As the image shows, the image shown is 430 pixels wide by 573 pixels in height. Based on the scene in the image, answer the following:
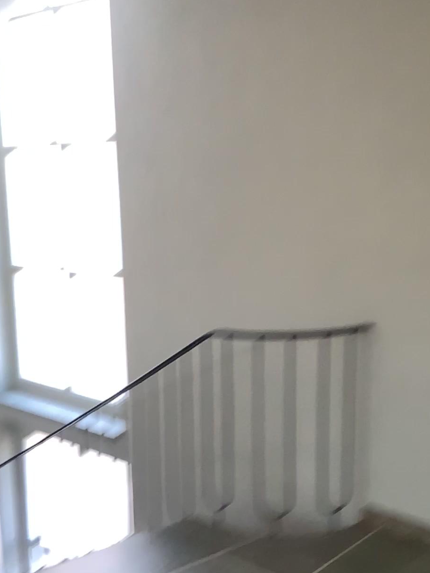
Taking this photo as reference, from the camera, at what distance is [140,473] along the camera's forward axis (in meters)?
4.45

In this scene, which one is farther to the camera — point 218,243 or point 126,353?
point 126,353

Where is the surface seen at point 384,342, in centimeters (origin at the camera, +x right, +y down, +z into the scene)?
(75, 25, 329)

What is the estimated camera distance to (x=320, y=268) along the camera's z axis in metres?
3.48

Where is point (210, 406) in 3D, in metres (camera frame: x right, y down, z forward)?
(-0.02, 0.65, 4.08)

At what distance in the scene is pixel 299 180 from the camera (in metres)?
3.50

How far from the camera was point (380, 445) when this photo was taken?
3349 millimetres

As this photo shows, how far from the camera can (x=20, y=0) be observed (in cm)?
434

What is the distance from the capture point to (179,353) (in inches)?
165

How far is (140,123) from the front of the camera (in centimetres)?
422

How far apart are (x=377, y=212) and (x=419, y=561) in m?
1.46

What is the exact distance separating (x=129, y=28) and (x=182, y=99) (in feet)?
1.86

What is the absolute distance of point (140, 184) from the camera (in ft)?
14.0

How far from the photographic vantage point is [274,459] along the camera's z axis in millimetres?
3811

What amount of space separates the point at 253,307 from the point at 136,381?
1.04 m

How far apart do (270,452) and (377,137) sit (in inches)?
65.1

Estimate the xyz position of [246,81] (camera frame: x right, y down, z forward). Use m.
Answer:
(0.15, -0.98, 3.66)

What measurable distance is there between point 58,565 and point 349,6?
8.57 feet

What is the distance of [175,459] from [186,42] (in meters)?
2.26
